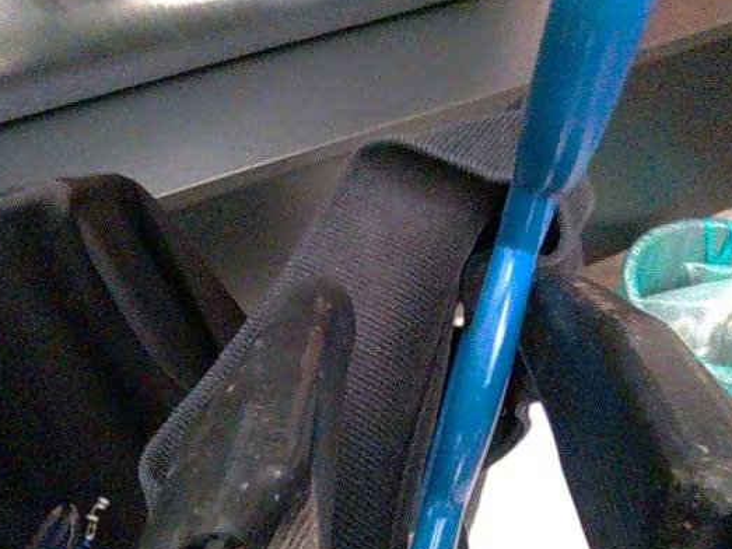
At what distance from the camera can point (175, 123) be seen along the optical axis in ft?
1.670

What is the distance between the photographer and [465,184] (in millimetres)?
130

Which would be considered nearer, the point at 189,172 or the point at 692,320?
the point at 189,172

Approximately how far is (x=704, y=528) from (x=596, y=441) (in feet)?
0.052

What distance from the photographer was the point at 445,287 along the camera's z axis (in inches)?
4.73

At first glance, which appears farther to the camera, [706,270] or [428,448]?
[706,270]

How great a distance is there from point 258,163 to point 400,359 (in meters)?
0.382

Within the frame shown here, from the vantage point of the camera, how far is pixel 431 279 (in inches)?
4.79

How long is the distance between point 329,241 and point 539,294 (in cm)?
5.4

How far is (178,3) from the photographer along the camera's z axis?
0.509 metres

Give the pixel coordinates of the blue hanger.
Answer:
[507, 300]

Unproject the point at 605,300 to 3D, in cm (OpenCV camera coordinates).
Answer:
(3.6, 0.4, 8.4)

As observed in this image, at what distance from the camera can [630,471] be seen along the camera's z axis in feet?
0.203

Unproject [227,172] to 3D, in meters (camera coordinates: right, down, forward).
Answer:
(-0.113, -0.082, 0.460)

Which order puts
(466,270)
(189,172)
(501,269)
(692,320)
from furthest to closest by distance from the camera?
1. (692,320)
2. (189,172)
3. (466,270)
4. (501,269)

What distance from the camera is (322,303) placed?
0.088 m

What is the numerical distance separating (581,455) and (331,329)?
0.038 m

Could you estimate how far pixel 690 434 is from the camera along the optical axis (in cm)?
5.9
